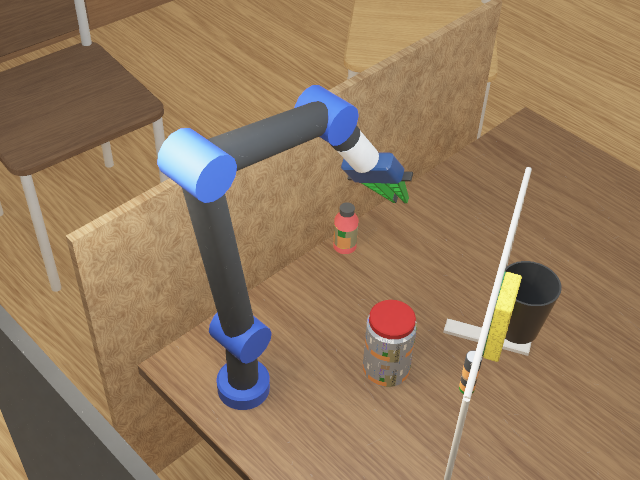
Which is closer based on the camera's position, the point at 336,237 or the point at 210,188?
the point at 210,188

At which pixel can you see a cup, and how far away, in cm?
(532, 292), 140.3 cm

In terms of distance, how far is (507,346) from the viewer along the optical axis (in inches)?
65.79

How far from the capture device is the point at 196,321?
192.9cm

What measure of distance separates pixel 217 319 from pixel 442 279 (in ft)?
1.725

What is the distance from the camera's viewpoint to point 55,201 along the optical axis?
2.815 metres

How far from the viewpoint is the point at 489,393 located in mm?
1610

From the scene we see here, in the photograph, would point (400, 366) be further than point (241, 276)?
Yes

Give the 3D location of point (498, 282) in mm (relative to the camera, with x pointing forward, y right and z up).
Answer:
(1226, 241, -57)

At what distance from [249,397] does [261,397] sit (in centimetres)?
2.5

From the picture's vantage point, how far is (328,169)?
197.3 centimetres

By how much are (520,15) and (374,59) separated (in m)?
1.288

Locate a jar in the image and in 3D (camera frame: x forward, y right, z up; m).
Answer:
[389,343], at (1.520, 0.116, -0.173)

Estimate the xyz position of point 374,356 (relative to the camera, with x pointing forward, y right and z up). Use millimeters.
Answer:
(1561, 94, -200)

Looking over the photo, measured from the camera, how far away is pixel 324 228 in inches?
82.52

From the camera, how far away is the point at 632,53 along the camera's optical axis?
11.366ft

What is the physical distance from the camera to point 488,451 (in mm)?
1527

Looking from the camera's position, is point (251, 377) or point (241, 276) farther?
point (251, 377)

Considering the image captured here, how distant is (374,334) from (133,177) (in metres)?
1.576
